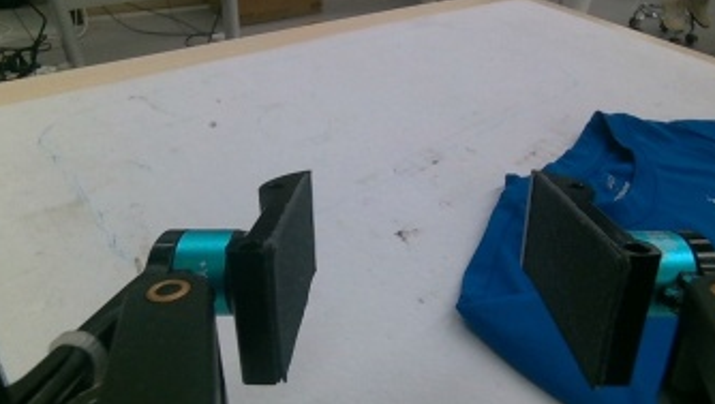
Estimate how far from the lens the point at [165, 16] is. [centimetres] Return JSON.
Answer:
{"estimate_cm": 232.7}
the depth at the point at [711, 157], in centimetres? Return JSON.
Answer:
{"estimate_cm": 33.0}
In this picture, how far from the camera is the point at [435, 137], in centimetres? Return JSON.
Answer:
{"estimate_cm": 32.8}
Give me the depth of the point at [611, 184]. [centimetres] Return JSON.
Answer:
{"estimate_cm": 29.1}
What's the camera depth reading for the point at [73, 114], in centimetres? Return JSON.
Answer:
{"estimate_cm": 31.5}
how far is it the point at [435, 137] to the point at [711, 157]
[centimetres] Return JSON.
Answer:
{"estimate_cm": 20.8}
